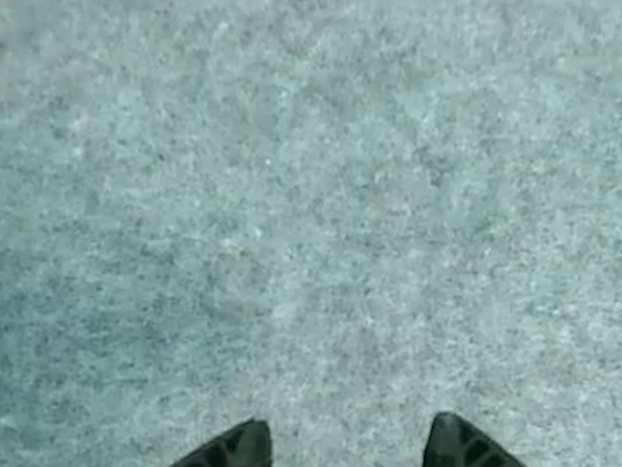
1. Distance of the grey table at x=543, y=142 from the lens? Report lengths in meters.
~0.196 m
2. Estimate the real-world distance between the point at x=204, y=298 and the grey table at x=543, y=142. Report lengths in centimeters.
~9.2 cm
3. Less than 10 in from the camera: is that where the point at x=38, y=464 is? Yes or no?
yes
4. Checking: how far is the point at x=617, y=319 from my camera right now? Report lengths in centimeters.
~19.1 cm
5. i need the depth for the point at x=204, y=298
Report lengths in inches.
~7.3 in
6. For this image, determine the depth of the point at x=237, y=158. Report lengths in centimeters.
~19.0 cm
